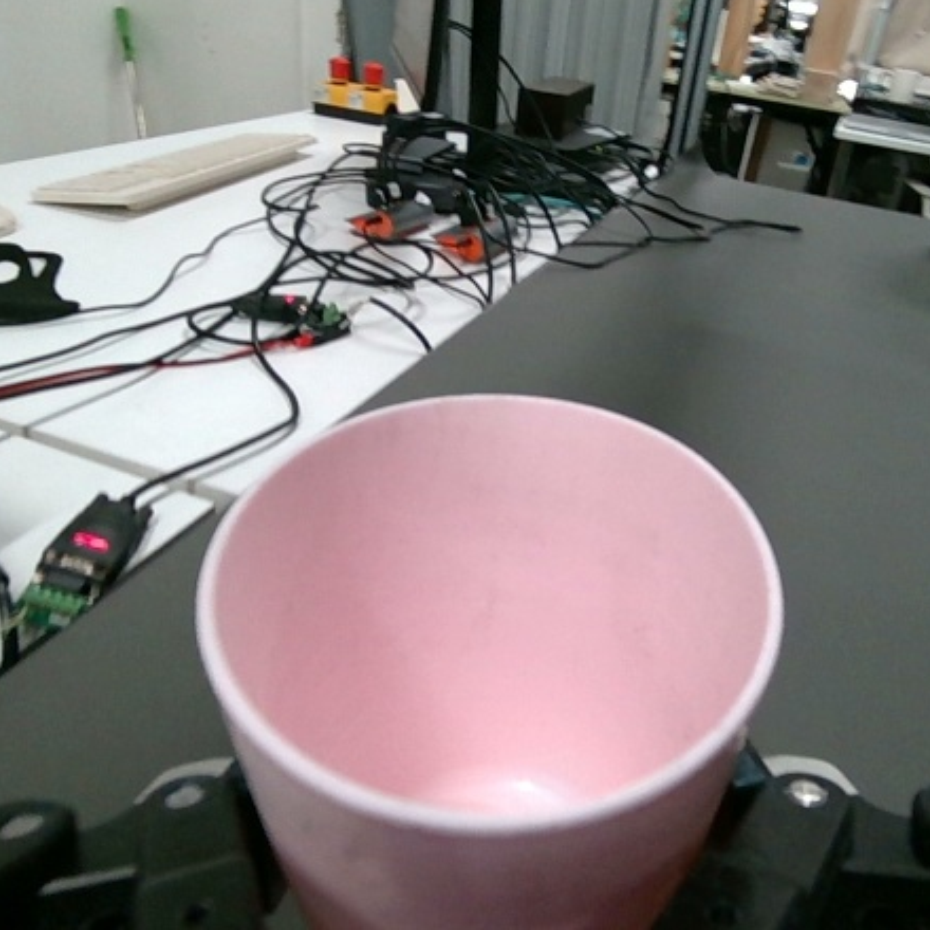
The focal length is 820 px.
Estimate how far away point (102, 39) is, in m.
2.295
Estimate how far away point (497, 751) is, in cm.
15.6
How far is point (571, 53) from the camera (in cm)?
251.2
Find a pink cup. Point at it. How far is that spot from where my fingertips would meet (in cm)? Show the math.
Where the fingertips would meet: pixel (507, 741), depth ≈ 16.4 cm
Pink cup: pixel (489, 614), depth ≈ 14.4 cm
Ahead = object depth - fingertip depth = 14.4 - 16.4 = -2.0 cm
Right of the fingertips ≈ -0.2 cm
Down from the fingertips ≈ -3.0 cm
Distance = sqrt(ahead^2 + right^2 + down^2) = sqrt((-2.0)^2 + (-0.2)^2 + (-3.0)^2) = 3.6 cm
